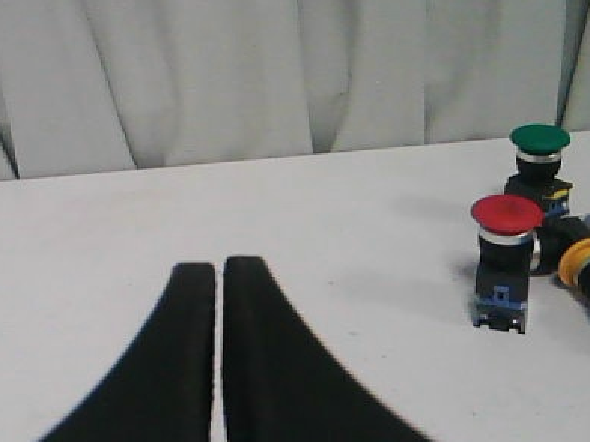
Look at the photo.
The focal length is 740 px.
1. Please report the distance between the lens and the spot at pixel <372, 408>. (Unit: inches)
3.1 inches.
2. the depth at the spot at pixel <383, 14> in inches?
23.4 inches.
3. camera to the spot at pixel <89, 245> distance pls
(Unit: inches)
25.2 inches.
4. What's the camera's distance to the spot at pixel <200, 83> in inches?
24.5 inches.
5. How far does the camera sit from the spot at pixel <39, 393> in inches?
18.9 inches.
